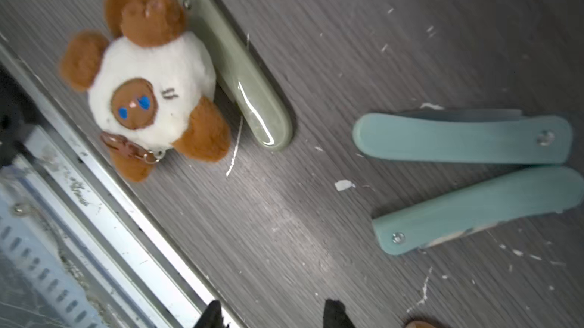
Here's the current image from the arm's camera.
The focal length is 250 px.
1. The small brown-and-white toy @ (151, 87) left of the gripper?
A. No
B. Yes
B
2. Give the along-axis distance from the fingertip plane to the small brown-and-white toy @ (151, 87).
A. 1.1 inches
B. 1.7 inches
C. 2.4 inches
C
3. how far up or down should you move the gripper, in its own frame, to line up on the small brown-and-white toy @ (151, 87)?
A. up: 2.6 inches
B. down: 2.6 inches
A
